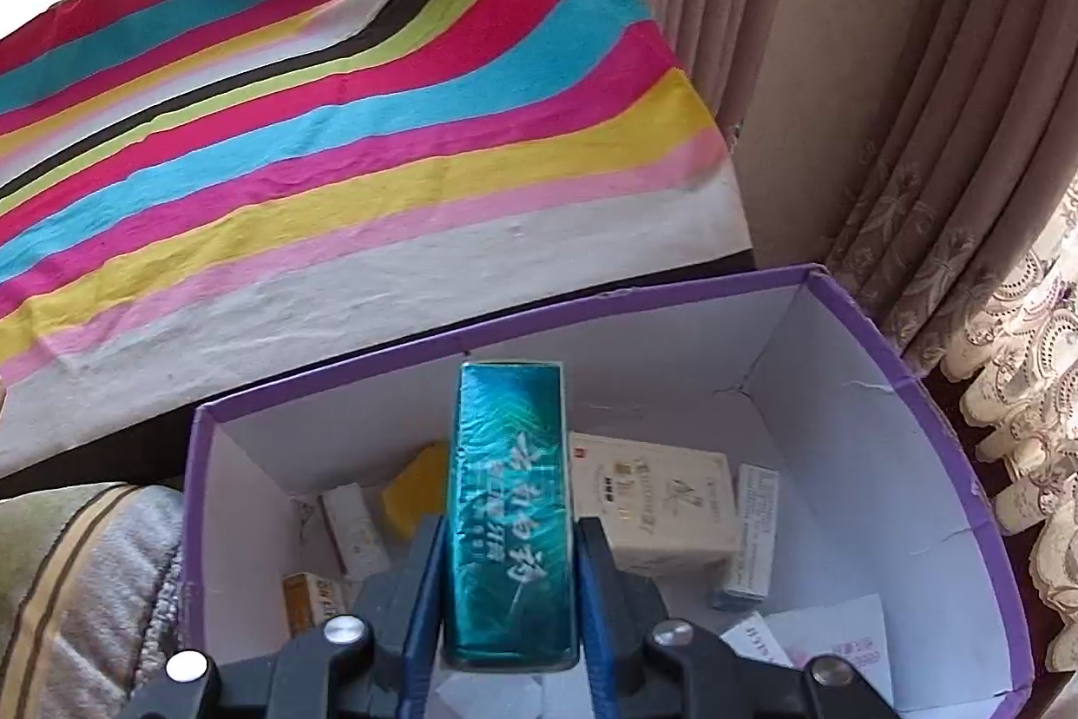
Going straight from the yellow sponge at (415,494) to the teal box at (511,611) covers 0.167 metres.
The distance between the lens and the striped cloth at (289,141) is 0.304 metres.
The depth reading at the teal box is 0.098 metres.
